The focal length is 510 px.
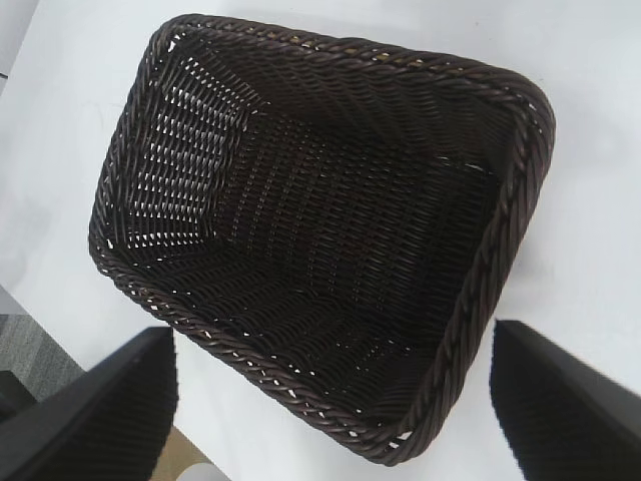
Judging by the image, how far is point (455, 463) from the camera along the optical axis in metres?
0.30

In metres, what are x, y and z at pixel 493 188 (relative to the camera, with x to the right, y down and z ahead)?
(0.107, -0.026, 0.325)

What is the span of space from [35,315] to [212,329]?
13.85 inches

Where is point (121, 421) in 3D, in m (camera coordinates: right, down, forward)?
(-0.036, 0.034, 0.093)

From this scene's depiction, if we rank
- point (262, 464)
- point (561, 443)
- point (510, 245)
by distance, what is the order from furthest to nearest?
point (262, 464) → point (510, 245) → point (561, 443)

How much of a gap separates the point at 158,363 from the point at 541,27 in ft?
1.08

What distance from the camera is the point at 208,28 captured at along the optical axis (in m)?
0.34

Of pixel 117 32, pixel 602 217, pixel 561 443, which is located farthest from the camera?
pixel 117 32

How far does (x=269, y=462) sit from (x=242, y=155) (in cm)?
23.8

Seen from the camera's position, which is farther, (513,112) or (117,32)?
(117,32)

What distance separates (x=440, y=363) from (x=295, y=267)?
0.18m

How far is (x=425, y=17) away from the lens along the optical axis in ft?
1.25

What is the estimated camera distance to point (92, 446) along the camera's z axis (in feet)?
0.27

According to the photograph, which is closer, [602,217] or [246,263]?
[602,217]

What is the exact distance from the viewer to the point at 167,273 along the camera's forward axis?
36.1 centimetres

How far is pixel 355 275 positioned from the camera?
0.36 m

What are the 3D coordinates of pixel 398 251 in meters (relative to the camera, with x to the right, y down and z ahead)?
(0.050, 0.014, 0.344)

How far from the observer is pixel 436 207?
13.29 inches

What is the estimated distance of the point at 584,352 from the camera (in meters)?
0.29

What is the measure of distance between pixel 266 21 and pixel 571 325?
0.35 metres

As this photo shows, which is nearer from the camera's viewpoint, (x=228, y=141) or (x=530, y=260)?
(x=530, y=260)

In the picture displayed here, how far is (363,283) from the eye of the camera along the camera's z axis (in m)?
0.35

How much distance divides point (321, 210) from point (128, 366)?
28.6cm
